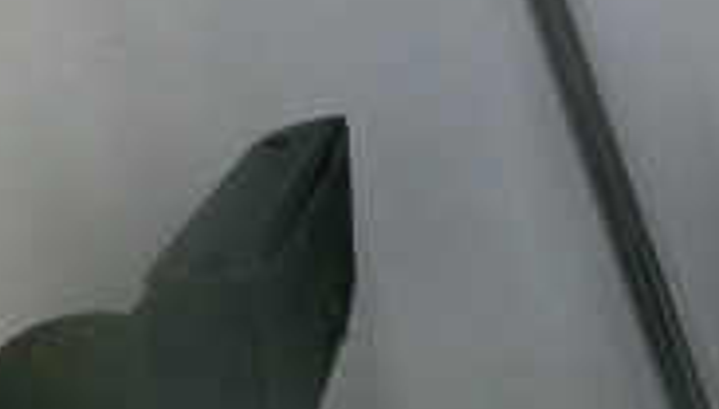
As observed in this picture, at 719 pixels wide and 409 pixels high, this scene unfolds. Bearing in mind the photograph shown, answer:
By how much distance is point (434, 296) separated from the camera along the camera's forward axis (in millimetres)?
149

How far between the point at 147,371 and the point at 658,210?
0.097 m

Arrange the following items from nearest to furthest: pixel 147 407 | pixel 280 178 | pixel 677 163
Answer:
pixel 147 407, pixel 280 178, pixel 677 163

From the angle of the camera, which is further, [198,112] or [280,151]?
[198,112]

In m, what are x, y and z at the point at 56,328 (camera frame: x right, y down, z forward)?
(-0.023, 0.009, 0.073)

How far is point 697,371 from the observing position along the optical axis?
0.139m

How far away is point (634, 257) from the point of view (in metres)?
0.140

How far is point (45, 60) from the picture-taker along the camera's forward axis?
162mm

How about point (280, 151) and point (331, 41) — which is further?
point (331, 41)

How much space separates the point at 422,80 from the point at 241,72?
0.032m

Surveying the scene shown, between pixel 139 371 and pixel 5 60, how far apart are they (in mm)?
114

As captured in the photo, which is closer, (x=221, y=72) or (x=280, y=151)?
(x=280, y=151)

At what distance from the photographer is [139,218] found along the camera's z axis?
0.160 m

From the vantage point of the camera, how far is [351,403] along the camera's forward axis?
15.4 centimetres

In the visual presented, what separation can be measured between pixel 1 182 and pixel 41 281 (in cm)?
1.9

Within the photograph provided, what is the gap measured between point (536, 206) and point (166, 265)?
0.083 m

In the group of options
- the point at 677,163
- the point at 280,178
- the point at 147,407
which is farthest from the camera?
the point at 677,163

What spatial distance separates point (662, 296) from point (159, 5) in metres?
0.101

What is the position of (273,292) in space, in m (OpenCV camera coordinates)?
(-0.007, 0.007, 0.076)

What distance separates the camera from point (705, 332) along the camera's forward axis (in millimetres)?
138

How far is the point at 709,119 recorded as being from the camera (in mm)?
136

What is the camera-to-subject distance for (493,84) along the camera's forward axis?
144 mm

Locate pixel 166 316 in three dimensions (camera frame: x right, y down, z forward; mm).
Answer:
(-15, 9, 72)
